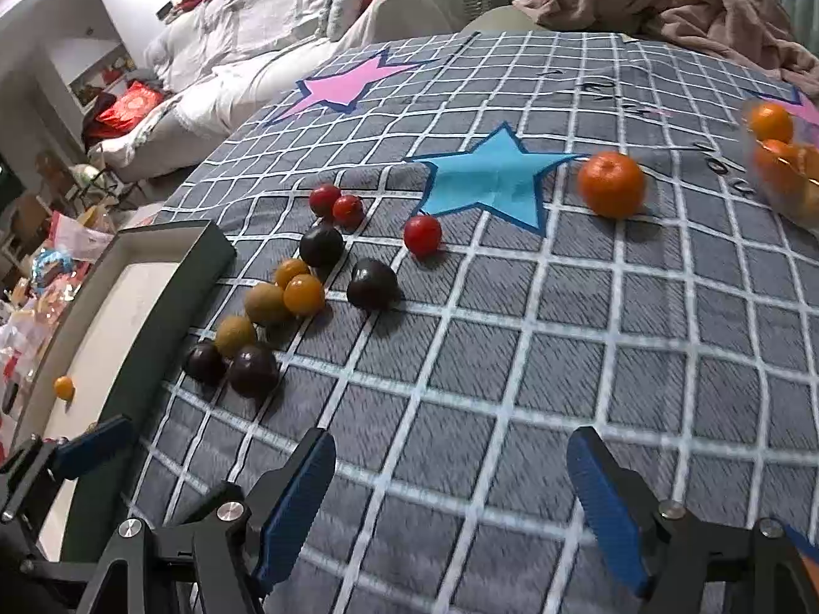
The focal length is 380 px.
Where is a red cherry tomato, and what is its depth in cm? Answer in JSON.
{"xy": [422, 232], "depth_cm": 19.6}
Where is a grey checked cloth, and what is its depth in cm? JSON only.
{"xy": [753, 363], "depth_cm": 13.6}
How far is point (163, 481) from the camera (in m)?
0.165
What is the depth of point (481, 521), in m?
0.133
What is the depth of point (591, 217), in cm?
20.0
